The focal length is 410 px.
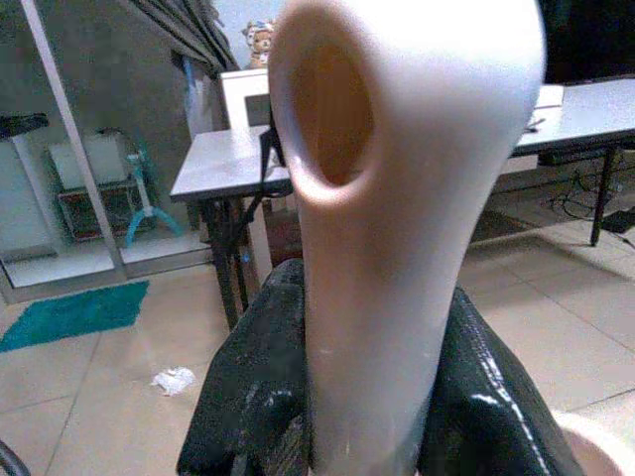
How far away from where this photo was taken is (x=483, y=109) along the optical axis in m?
0.068

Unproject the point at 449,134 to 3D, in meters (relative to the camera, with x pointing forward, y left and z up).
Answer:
(0.069, -0.022, 0.018)

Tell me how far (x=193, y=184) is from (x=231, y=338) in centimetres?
83.5

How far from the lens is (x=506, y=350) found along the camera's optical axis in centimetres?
6.4

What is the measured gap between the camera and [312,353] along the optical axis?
0.064 m

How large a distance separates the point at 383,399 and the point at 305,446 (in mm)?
14

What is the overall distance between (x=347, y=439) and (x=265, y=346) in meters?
0.021

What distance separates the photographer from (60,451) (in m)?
1.008

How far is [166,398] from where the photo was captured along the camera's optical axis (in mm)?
1116

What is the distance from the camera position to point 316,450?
7.2 centimetres

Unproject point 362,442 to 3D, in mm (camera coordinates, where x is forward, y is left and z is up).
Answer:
(64, -7, -33)

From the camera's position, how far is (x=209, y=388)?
0.198 ft

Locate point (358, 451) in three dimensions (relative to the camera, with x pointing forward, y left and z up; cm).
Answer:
(6.5, -0.6, -3.5)

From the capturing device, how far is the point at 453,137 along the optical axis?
0.069 m

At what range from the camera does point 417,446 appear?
6.7cm
